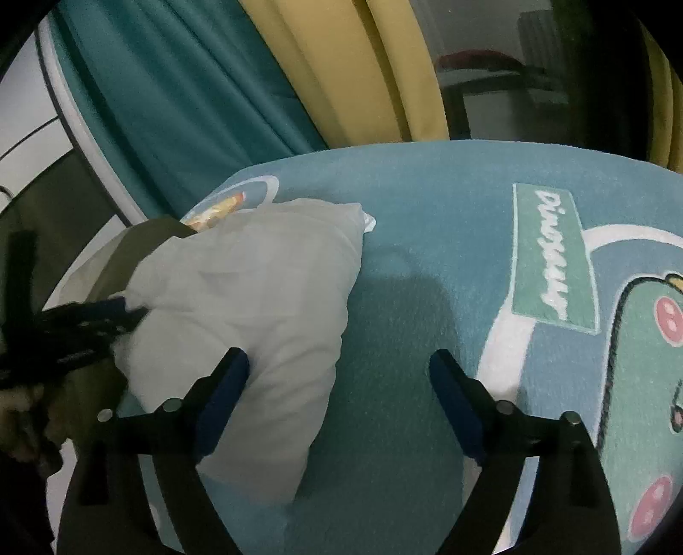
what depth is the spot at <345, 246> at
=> about 0.16 metres
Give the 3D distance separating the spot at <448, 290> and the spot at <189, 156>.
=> about 0.68 metres
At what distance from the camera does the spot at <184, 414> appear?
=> about 0.07 metres
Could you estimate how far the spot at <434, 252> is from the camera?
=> about 0.18 metres
